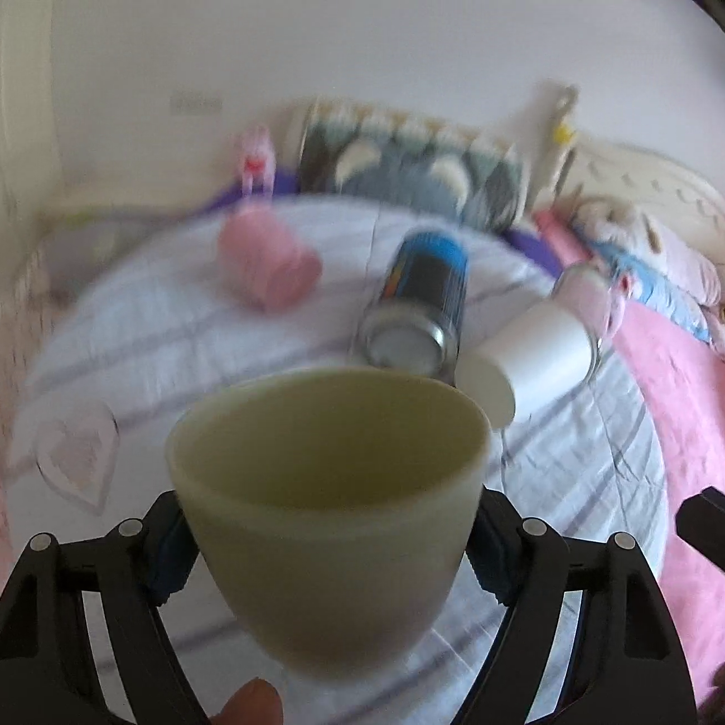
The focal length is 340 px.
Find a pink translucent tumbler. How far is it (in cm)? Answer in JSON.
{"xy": [261, 255], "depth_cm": 22.6}
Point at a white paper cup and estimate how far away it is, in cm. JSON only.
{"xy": [543, 353], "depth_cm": 18.1}
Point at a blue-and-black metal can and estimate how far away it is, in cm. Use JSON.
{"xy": [410, 330], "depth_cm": 19.6}
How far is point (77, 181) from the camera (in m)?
1.292
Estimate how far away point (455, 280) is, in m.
0.220
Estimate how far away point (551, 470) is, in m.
0.185
